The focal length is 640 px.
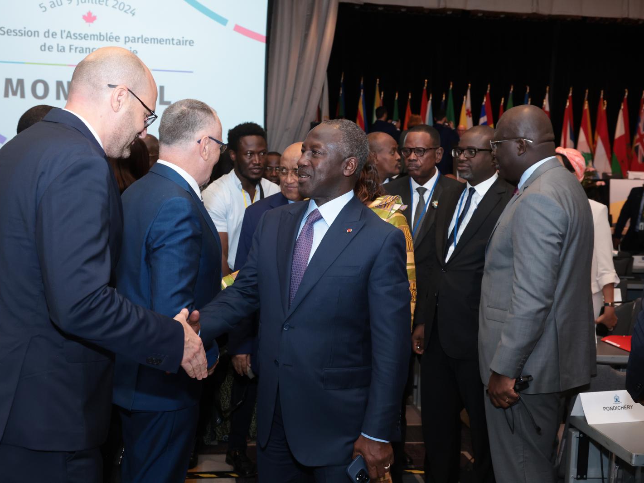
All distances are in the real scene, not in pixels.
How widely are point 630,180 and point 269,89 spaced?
21.3ft

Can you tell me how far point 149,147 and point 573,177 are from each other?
2.69 m

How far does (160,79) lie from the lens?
6416 mm

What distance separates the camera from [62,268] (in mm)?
1591

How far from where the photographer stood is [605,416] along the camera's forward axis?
8.45ft

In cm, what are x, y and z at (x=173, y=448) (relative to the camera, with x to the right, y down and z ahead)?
(-51, 72, 222)

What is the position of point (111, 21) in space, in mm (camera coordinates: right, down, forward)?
(-2054, -2150, 6271)

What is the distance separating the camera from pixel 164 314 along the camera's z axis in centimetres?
206

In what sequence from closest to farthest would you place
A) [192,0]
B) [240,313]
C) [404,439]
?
1. [240,313]
2. [404,439]
3. [192,0]

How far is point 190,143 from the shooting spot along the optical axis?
2.30 m

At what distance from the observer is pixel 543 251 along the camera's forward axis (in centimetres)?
236

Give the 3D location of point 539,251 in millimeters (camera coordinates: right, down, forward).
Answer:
(806, 38, 2365)

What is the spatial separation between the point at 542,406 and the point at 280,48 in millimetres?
6351

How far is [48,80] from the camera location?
6.20 m

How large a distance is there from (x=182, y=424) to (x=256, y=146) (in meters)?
2.27

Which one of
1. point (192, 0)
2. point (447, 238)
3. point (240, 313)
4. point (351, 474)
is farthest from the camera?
point (192, 0)

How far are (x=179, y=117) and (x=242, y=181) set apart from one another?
1.87 metres

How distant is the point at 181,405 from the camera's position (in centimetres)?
223

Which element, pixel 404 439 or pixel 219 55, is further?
pixel 219 55

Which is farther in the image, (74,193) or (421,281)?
(421,281)

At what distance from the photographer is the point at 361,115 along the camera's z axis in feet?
37.1

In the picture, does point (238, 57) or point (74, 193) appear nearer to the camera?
point (74, 193)

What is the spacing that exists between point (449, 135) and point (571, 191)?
6.91m
